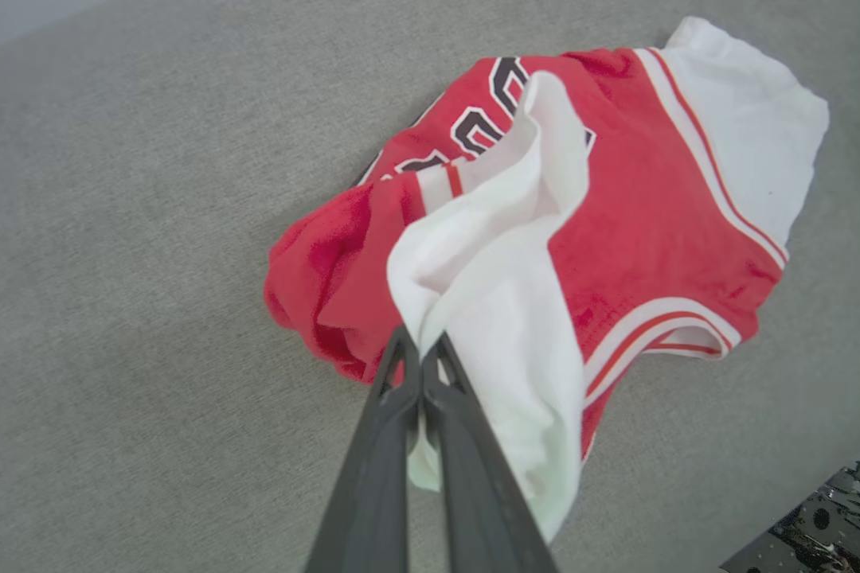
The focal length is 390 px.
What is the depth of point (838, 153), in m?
0.259
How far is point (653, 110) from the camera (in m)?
0.215
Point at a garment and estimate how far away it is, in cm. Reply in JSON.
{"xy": [620, 269], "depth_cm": 19.3}
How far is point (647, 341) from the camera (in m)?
0.196
